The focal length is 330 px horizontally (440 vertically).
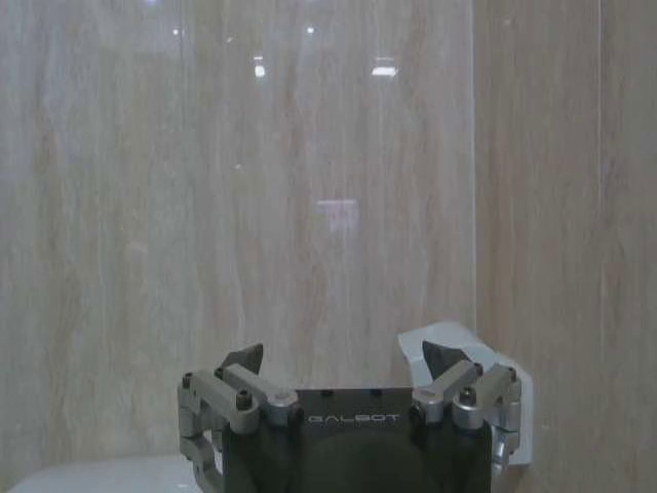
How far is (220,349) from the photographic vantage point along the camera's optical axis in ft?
1.730

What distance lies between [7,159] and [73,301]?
0.652ft

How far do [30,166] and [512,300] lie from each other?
0.767m

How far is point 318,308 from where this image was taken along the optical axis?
0.526 meters

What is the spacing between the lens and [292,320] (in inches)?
20.69

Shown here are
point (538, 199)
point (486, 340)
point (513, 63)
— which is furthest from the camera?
point (486, 340)

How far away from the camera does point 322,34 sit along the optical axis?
1.772ft

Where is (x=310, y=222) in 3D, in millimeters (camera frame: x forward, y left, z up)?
(531, 34, 35)

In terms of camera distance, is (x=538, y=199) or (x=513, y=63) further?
(x=513, y=63)

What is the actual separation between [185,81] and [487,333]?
569mm

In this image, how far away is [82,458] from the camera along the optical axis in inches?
20.35

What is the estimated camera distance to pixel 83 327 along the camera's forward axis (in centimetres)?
52.6

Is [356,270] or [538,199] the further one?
[356,270]

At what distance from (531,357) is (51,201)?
74.0 centimetres

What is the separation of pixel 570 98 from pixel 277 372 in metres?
0.466

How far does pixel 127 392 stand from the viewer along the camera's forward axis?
524 millimetres

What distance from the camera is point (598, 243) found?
0.325 metres

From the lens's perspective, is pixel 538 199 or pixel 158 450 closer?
pixel 538 199

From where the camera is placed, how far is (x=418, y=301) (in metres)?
0.523

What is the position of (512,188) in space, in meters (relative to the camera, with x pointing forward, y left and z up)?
(0.473, -0.259, 0.067)

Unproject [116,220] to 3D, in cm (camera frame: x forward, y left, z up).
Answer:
(53.1, 34.8, 3.7)

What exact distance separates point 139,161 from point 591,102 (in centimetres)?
60.6

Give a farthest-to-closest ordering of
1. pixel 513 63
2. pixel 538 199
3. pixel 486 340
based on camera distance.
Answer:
pixel 486 340
pixel 513 63
pixel 538 199
